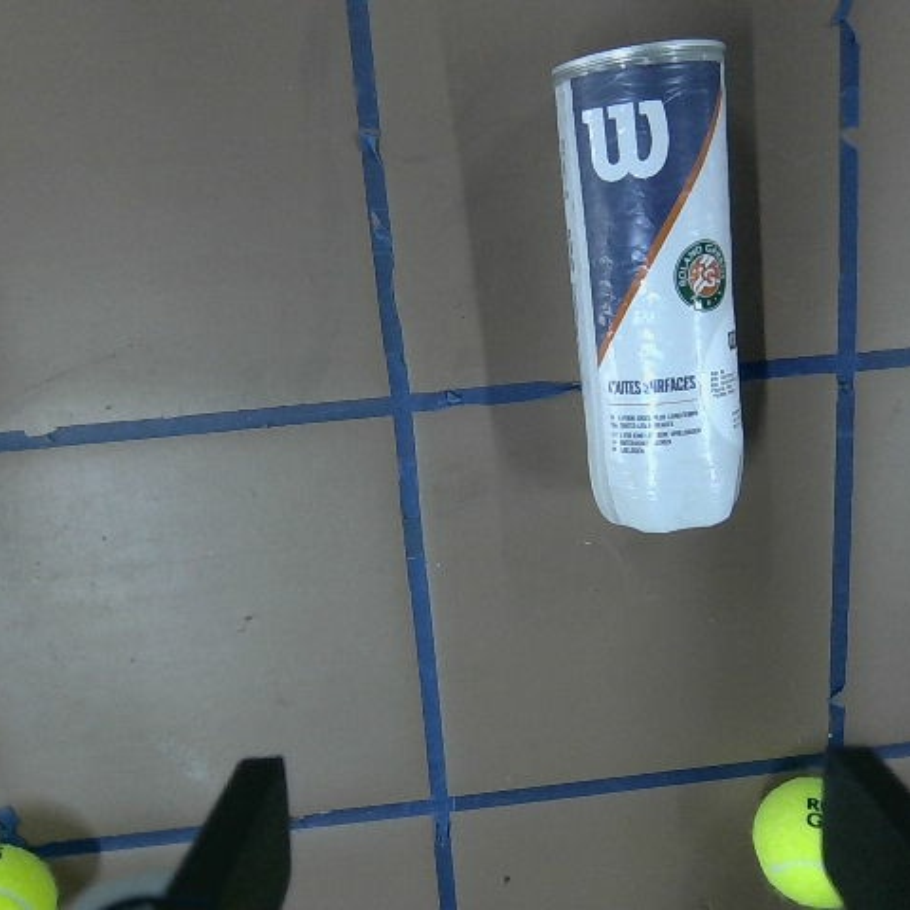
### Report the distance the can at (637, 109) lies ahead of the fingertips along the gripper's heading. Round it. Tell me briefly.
About 22cm, forward only.

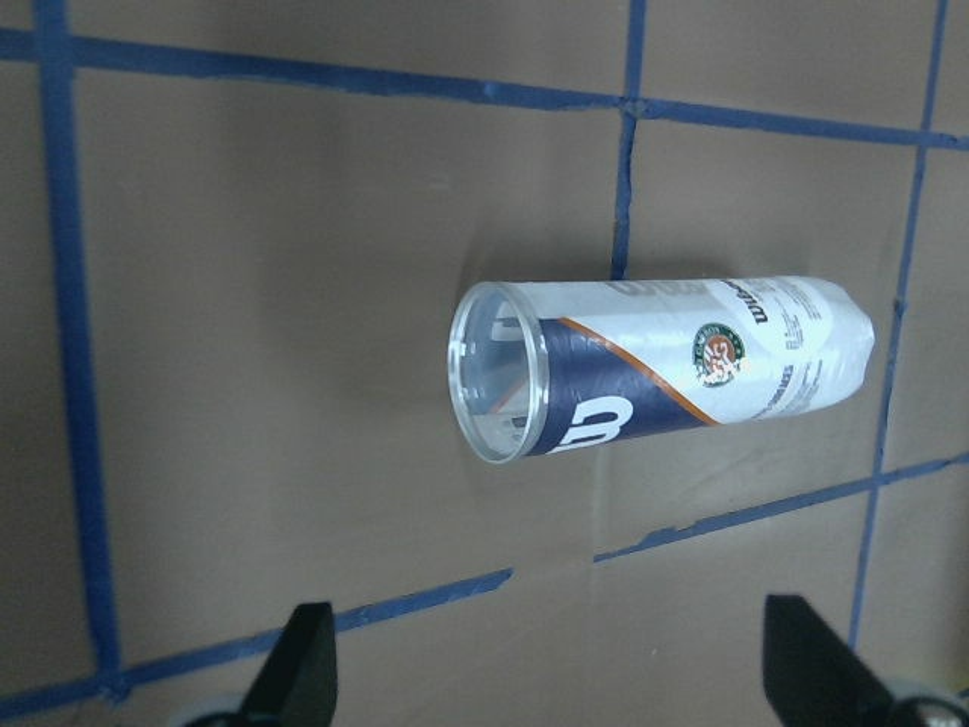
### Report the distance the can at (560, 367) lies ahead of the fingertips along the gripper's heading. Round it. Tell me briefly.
About 11cm, forward only.

